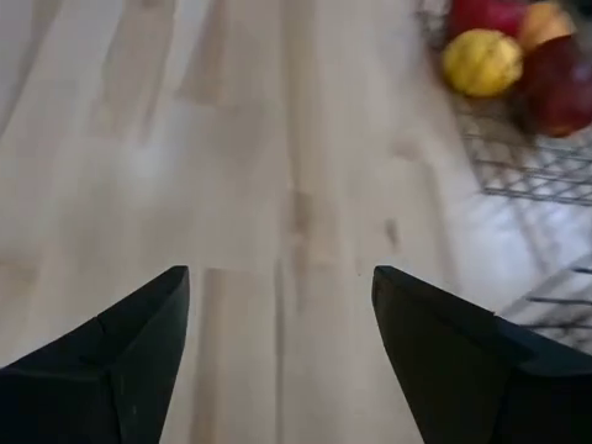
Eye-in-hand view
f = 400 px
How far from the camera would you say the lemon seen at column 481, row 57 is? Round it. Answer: 35 cm
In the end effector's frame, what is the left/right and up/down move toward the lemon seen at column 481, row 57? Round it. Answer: 19 cm to the right, 7 cm up
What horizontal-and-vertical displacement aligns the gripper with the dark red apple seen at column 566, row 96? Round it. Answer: 25 cm to the right, 3 cm up
